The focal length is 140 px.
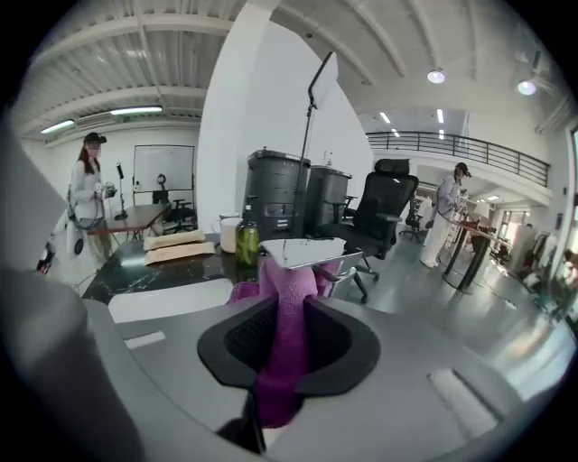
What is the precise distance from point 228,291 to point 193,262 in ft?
0.485

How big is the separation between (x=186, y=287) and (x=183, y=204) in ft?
9.222

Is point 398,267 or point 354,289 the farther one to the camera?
point 398,267

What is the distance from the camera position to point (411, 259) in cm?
171.8

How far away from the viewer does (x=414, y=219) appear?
107.52 inches

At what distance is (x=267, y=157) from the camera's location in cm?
104.1

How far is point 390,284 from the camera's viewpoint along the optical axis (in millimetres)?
1149

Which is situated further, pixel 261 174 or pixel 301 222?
pixel 301 222

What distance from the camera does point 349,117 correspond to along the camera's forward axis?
222.2 cm

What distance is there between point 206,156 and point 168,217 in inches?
98.86

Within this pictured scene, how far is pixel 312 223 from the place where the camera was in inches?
72.78

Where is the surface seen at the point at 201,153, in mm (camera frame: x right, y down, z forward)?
(-520, -436, 658)

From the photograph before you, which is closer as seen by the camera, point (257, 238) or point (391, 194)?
point (257, 238)

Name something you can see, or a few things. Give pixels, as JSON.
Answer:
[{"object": "faucet", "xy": [303, 254]}, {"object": "shiny green glass bottle", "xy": [247, 242]}]

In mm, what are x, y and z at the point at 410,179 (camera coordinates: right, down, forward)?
(939, -383, 826)

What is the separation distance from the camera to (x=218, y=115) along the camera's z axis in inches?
24.32

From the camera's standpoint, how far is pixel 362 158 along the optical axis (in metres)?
2.756

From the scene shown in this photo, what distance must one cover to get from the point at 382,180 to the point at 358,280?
90.6cm
